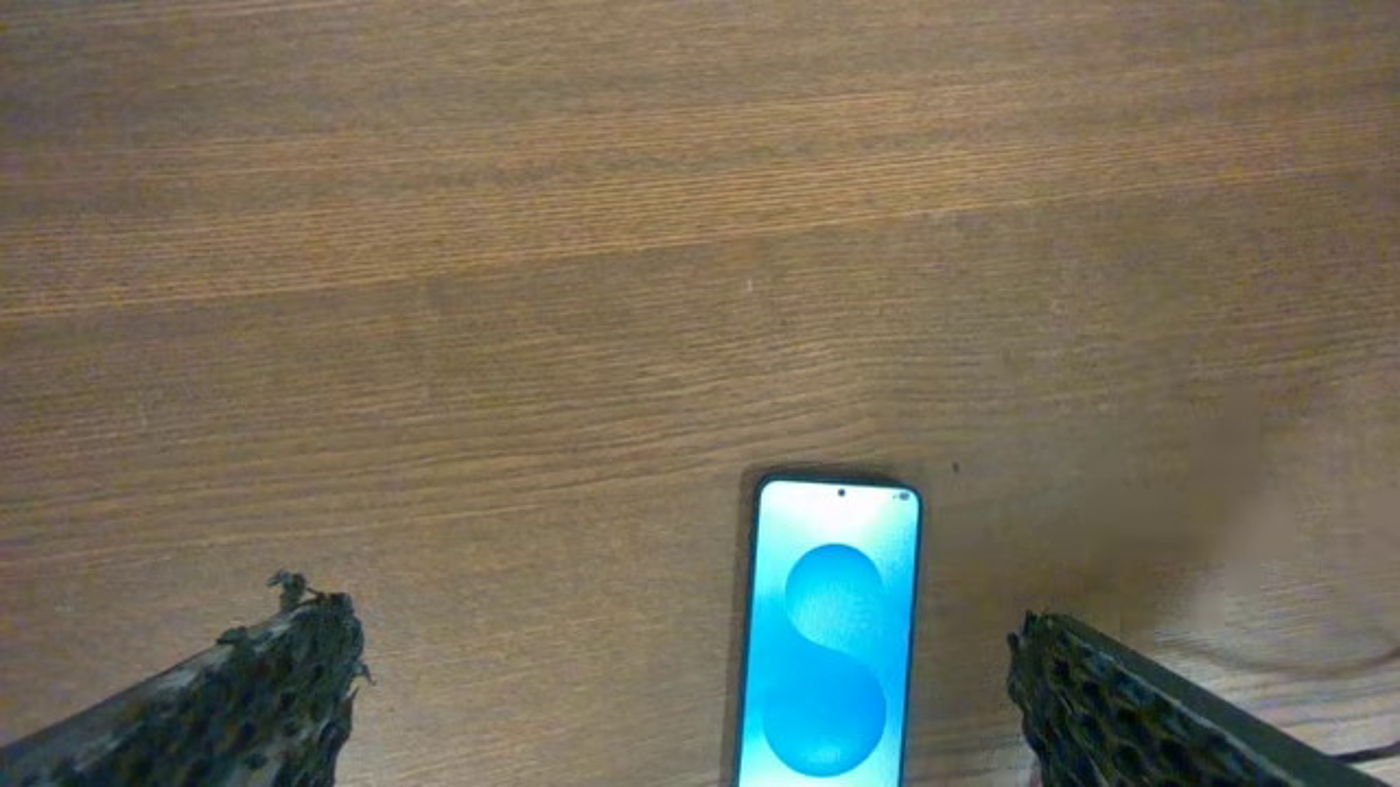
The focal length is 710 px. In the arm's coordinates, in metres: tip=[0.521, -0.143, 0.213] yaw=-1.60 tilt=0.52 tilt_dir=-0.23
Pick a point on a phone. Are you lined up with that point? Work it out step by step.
Phone: at (830, 654)
Going straight down, the gripper lands at: (638, 495)
Gap right in the image ≈ 0.086 m
Gap up in the image ≈ -0.070 m
Image right, in the arm's axes = (cos(yaw), sin(yaw)) = (cos(-1.60), sin(-1.60)) = (-0.029, -1.000)
Image up, in the arm's axes = (-sin(yaw), cos(yaw)) = (1.000, -0.029)
Move = gap right · image right + gap up · image up = 0.086 · (-0.029, -1.000) + (-0.070) · (1.000, -0.029) = (-0.072, -0.084) m
Goal = tip + move = (0.521, -0.143) + (-0.072, -0.084) = (0.449, -0.227) m
Distance to move = √((-0.072)² + (-0.084)²) = 0.111 m
Lined up (within 0.02 m)? 0.111 ≥ 0.02, so no
